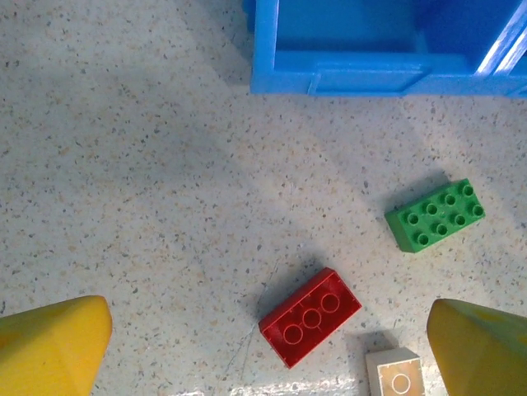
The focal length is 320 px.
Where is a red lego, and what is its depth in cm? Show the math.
Pixel: (323, 304)
Opposite edges: (273, 346), (345, 286)
Apparent size = sqrt((345 - 273)**2 + (346 - 286)**2) = 94 px
Actual size ~ 6.3 cm
Distance = focal length * actual size / apparent size = 320 * 6.3 / 94 = 21.4 cm
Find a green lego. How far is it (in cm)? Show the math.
Pixel: (426, 220)
Opposite edges: (394, 236), (475, 195)
Apparent size = sqrt((475 - 394)**2 + (236 - 195)**2) = 91 px
Actual size ~ 6.6 cm
Distance = focal length * actual size / apparent size = 320 * 6.6 / 91 = 23.2 cm
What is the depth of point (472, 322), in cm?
7.4
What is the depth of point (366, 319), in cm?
23.7
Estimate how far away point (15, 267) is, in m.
0.215
